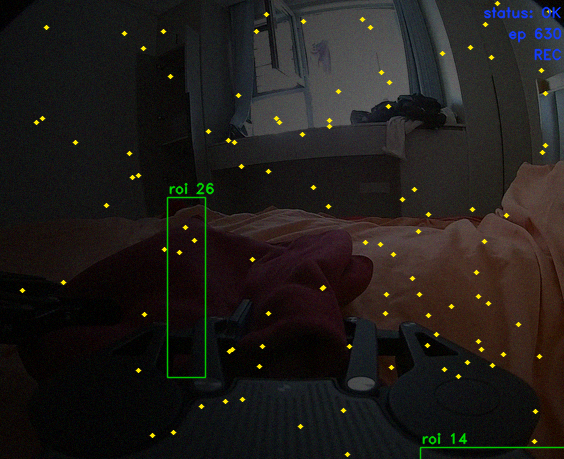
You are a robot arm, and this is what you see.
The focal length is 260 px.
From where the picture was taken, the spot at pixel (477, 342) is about 0.16 m away.
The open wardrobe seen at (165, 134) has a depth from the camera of 2.08 m.
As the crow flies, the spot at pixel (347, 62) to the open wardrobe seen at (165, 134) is 1.86 m.
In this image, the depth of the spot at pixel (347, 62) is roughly 2.01 m.
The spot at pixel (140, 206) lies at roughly 1.93 m from the camera.
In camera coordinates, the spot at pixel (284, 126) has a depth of 2.34 m.
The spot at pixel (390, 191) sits 2.08 m from the camera.
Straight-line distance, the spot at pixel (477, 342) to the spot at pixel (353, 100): 2.45 m.
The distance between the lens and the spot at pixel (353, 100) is 2.10 m.
